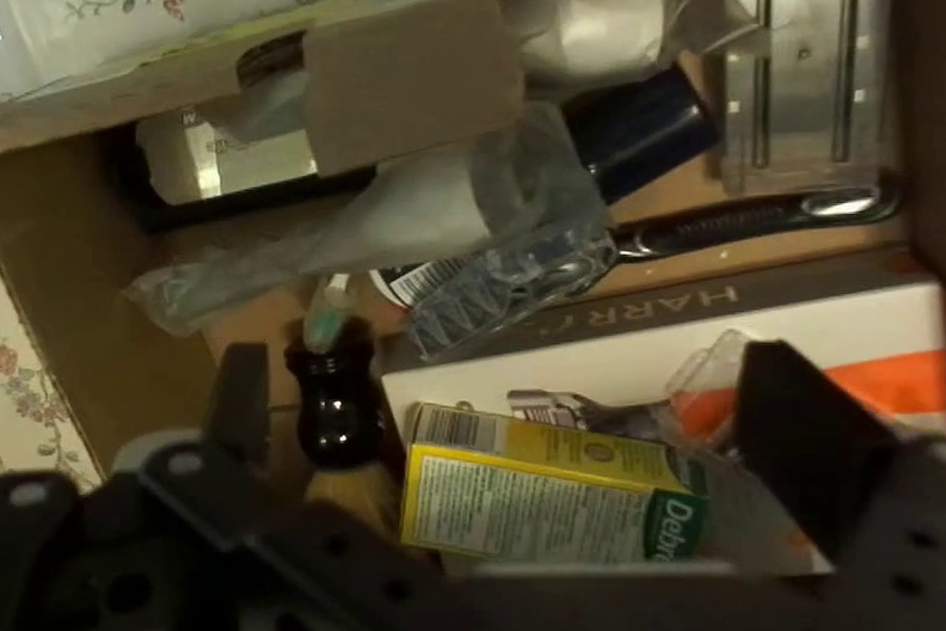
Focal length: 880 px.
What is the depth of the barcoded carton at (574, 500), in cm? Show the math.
Physical size ≈ 10.6 cm
Opposite edges: (406, 472), (704, 523)
Size in the image = √((704 − 406)² + (523 − 472)²) = 302 px
Distance from the camera = focal length × physical size / size in the image = 880 × 10.6 / 302 = 30.9 cm
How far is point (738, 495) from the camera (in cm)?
30.8
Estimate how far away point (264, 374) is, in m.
0.15
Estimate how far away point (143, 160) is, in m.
0.33
